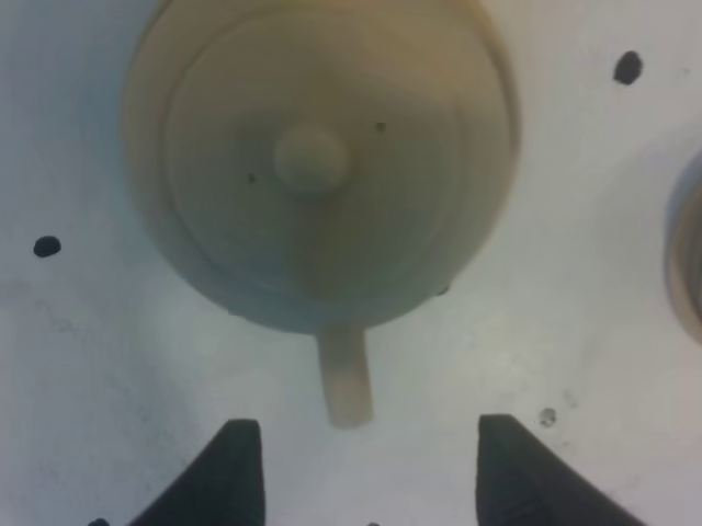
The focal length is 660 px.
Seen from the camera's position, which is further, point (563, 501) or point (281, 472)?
point (281, 472)

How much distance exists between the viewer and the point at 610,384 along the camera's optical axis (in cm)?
21.6

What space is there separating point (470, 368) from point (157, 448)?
10.4 cm

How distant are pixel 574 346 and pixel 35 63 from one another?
0.18m

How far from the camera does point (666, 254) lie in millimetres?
205

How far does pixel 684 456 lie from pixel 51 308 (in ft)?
0.69

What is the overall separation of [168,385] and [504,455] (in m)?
0.14

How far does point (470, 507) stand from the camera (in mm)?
227

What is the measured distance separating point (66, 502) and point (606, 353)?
0.18 meters

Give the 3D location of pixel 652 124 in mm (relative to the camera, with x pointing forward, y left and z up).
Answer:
(196, -86, 42)

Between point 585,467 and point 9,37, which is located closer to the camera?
point 9,37

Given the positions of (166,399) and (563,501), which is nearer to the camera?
(563,501)

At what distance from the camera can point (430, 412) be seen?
0.22 m

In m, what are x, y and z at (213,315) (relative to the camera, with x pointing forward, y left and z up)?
(0.206, 0.044, -0.015)

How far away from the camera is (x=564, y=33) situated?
0.19 m

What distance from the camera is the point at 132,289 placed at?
203mm

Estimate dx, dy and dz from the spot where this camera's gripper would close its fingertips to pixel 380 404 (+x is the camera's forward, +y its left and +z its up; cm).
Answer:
(9.2, -0.4, -1.4)

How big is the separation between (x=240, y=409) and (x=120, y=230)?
6.7 cm

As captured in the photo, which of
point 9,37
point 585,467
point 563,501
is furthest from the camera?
point 585,467

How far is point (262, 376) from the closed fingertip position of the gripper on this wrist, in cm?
9.4

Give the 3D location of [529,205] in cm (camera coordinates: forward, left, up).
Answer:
(20.1, -5.2, 1.9)

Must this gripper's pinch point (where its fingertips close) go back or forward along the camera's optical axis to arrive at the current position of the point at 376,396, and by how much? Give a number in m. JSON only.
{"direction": "forward", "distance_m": 0.091}

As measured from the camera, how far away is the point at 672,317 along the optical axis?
21.1cm

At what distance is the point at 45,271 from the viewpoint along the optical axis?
200 millimetres

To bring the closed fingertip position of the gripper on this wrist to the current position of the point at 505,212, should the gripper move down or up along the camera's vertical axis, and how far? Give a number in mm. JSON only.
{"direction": "up", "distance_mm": 47}

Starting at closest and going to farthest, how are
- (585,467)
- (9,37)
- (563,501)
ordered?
1. (563,501)
2. (9,37)
3. (585,467)

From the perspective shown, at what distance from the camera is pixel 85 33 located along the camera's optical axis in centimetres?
18.3
